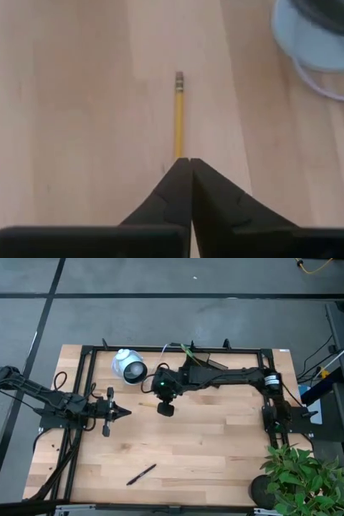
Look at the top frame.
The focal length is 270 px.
Moving straight along its axis, the tool tip reaches the level of the yellow pencil at (178, 115) after 0.141 metres.
